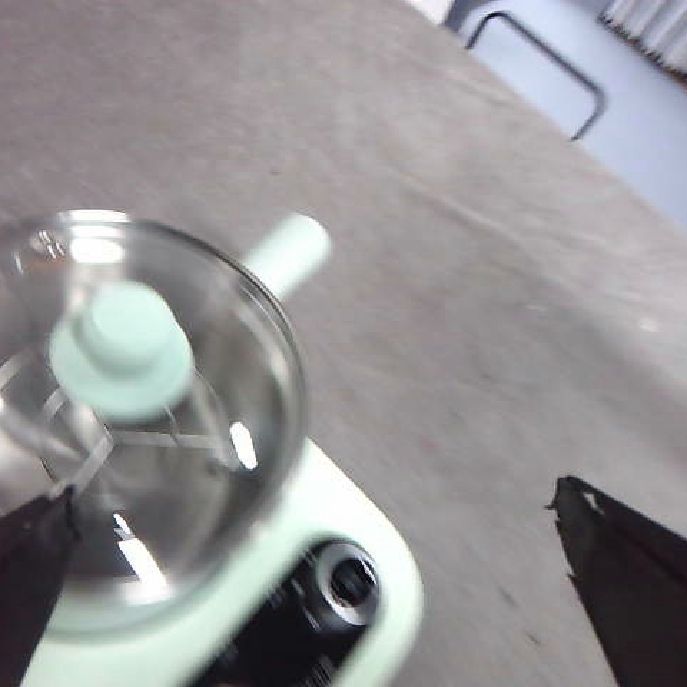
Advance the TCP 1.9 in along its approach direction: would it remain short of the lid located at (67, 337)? yes
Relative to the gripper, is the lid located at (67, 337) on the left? yes
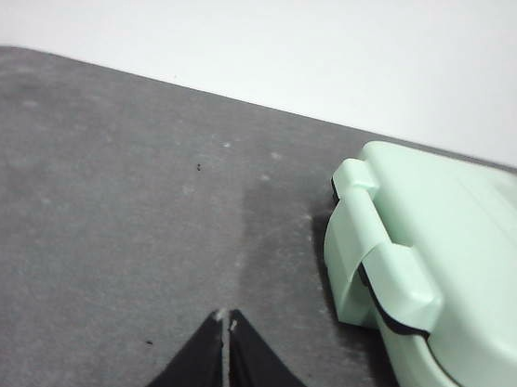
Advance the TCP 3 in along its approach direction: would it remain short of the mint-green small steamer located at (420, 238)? yes
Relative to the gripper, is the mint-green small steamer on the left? no
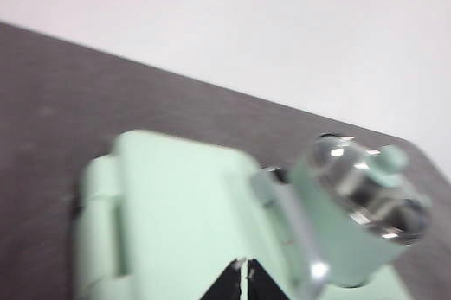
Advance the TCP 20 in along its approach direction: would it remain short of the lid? no
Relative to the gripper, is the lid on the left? no
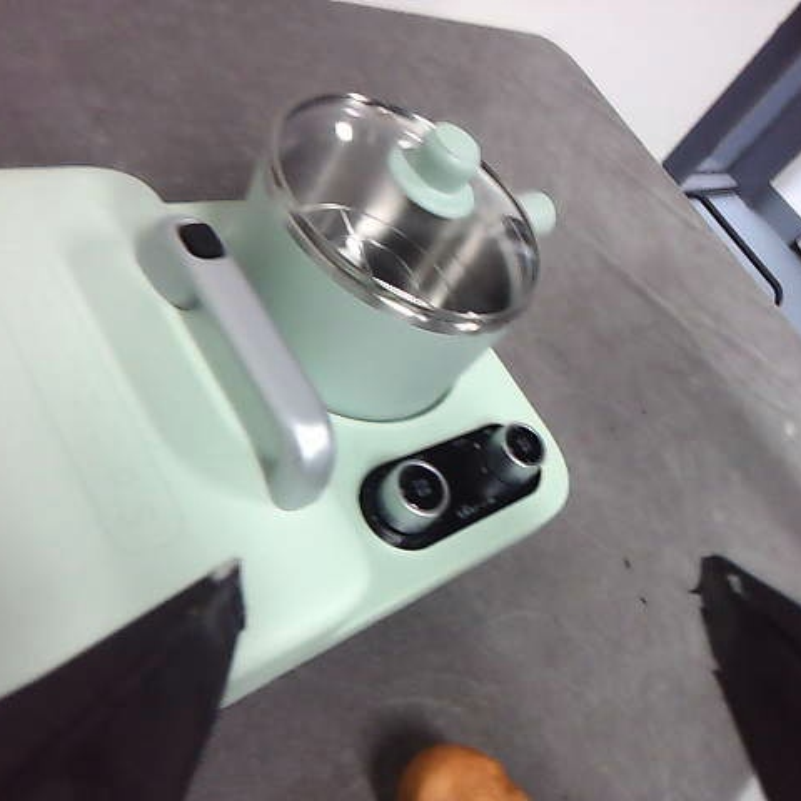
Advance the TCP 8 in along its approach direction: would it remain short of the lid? yes
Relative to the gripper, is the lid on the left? yes
